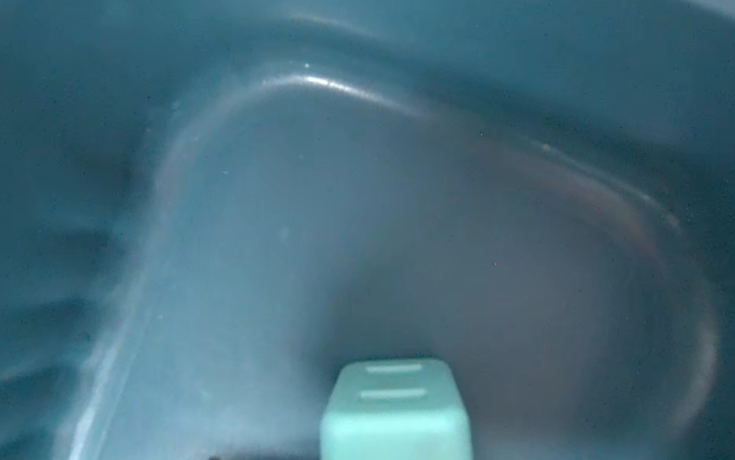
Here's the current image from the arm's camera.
Tell me if the spot at pixel (117, 207) is beyond 2 inches from the camera. -> Yes.
Compute the norm of the vector from the spot at pixel (668, 433) to the spot at pixel (498, 453). -> 1.5 inches.
What's the depth of the spot at pixel (673, 395) in this frame? -> 5.0 inches.
So how far away from us is the spot at pixel (567, 325) in this picture? -> 5.1 inches.
Depth of the spot at pixel (498, 453) minus depth of the spot at pixel (637, 108)? -> 1.4 inches.
